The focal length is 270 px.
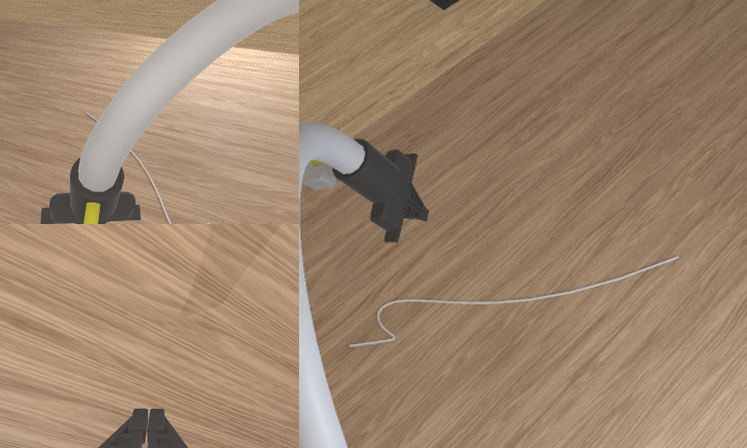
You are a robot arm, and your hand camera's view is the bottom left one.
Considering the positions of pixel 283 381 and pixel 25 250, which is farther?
pixel 283 381

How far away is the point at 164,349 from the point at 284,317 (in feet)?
0.23

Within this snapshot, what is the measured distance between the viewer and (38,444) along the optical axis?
0.18m

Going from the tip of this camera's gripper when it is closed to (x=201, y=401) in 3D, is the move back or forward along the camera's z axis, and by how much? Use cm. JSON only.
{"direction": "forward", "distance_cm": 3.7}

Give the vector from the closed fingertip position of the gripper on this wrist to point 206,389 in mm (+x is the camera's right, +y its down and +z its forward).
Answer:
(36, -7, 32)

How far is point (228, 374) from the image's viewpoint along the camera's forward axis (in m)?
0.17

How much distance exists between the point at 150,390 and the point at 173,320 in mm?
49

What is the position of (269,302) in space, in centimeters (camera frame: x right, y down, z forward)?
(6.4, -1.8, 14.3)

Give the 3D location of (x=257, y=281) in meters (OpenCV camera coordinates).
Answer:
(0.054, -0.027, 0.136)

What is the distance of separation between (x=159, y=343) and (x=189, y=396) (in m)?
0.05

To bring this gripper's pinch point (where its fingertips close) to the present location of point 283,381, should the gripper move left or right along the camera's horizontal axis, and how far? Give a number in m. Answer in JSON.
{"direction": "right", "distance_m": 0.089}

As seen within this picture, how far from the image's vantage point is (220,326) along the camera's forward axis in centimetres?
14.8

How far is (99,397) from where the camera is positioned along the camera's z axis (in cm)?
16.4

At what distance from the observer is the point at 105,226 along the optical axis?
4.46 inches

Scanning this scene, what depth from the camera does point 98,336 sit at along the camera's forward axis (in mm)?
141

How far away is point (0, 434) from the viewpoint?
169 millimetres

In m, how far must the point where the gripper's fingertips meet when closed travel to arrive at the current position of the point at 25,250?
0.09

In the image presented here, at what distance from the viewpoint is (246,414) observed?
0.626 feet

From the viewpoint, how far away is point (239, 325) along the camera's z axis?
14.9cm

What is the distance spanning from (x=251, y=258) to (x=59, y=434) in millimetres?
153

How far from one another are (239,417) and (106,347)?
11.1cm

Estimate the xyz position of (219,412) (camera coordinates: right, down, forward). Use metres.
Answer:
(0.048, 0.052, 0.186)

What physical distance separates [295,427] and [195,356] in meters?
0.12
